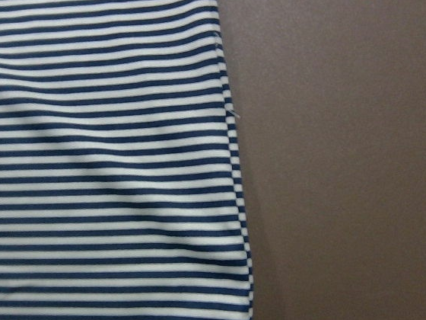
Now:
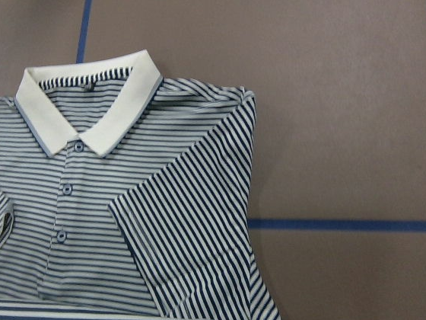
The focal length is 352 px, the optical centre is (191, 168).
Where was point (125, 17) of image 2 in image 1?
out of view
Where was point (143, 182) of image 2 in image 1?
out of view
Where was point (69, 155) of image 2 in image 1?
out of view
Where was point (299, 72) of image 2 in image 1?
out of view
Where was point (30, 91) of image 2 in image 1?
out of view
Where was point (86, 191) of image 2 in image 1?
out of view
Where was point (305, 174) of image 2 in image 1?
out of view
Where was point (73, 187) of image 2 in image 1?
out of view
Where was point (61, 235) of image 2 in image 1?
out of view
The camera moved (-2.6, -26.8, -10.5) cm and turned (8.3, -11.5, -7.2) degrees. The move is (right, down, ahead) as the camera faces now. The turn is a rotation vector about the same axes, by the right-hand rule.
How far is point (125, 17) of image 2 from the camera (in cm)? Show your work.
Match in image 1: out of view, so can't triangulate
Estimated depth ≈ 44.1 cm
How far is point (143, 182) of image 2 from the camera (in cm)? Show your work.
Match in image 1: out of view, so can't triangulate
Estimated depth ≈ 36.6 cm
